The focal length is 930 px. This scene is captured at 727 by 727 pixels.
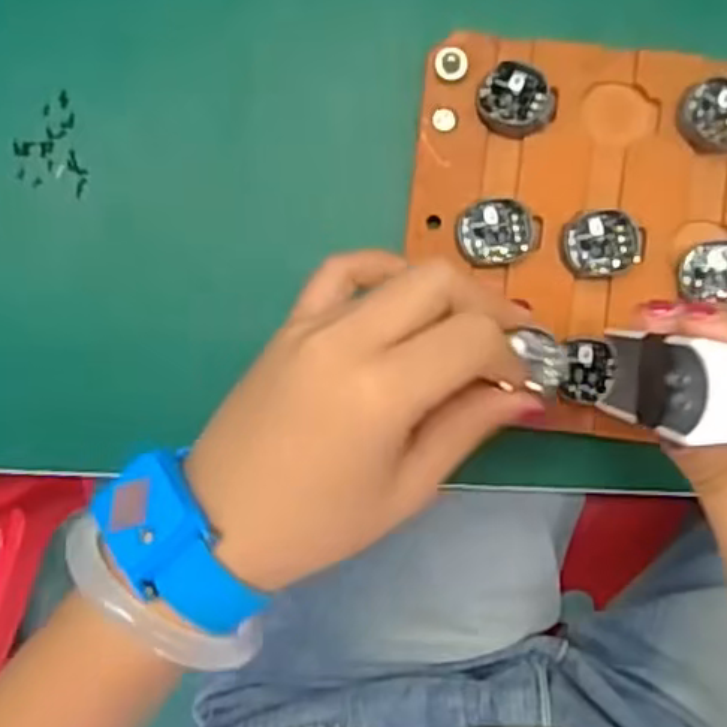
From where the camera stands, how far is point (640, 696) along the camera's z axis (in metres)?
0.48

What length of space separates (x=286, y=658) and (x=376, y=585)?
5.9cm

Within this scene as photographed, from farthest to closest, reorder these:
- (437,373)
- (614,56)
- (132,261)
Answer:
(132,261) → (614,56) → (437,373)

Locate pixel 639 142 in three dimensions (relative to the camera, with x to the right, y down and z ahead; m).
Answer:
(0.107, -0.085, 0.351)

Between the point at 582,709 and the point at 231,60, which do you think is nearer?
the point at 231,60

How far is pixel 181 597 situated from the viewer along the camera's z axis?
0.27 metres

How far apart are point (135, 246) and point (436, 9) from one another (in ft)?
0.53

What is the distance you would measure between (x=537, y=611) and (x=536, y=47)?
0.29 m

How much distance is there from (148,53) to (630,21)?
0.657 ft

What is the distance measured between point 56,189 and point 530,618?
0.32m

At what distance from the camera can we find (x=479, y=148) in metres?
0.36

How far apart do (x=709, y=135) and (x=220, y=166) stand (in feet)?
0.65

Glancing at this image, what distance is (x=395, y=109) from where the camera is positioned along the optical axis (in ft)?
1.27

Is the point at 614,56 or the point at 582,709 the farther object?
the point at 582,709

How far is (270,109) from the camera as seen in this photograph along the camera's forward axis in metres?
0.39

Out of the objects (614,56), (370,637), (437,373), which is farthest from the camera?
(370,637)

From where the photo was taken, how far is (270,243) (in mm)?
390

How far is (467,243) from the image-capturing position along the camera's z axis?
351mm

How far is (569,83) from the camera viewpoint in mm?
351

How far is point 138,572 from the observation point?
270 mm

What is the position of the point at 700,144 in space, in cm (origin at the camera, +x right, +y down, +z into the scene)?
(12.8, -8.3, 34.3)

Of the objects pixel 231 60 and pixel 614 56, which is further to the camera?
pixel 231 60

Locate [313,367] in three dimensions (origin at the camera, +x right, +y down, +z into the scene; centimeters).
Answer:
(-1.4, 0.1, 26.6)
